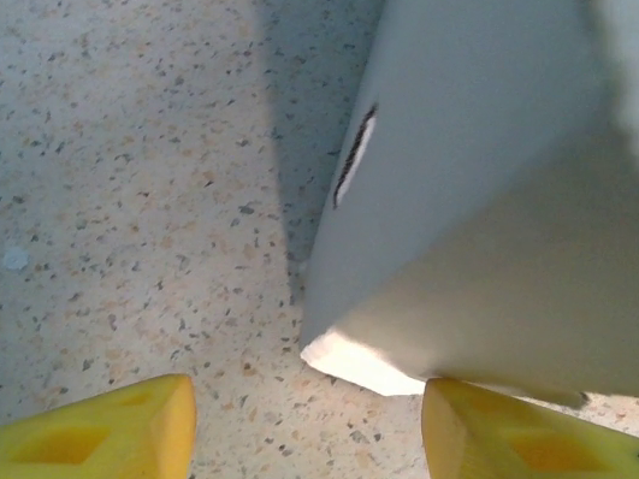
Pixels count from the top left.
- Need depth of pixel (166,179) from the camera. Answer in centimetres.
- About 15.7cm.
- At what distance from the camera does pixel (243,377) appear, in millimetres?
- About 139mm.
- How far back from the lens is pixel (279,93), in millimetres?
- About 177mm.
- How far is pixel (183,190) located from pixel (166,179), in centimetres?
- About 0.7cm.
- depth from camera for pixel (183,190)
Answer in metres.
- About 0.156m.
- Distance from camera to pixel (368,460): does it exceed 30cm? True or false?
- False.
